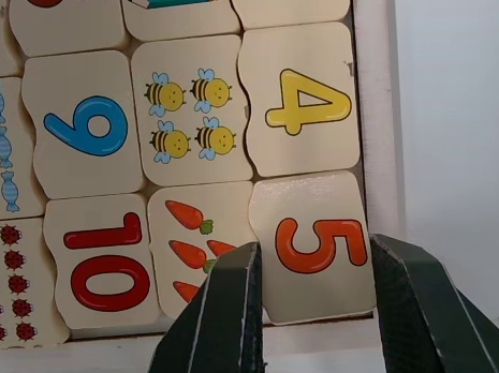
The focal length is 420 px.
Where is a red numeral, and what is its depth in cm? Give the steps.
Position in the image: (329, 228)
Edges: (321, 271), (322, 220)
Size in the image = √((322 − 321)² + (271 − 220)²) = 51 px
Actual size ≈ 1.3 cm
Distance = focal length × actual size ÷ size in the image = 420 × 1.3 ÷ 51 = 10.7 cm
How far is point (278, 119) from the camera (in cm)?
10.2
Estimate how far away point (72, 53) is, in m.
0.102
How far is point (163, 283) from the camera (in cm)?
11.1
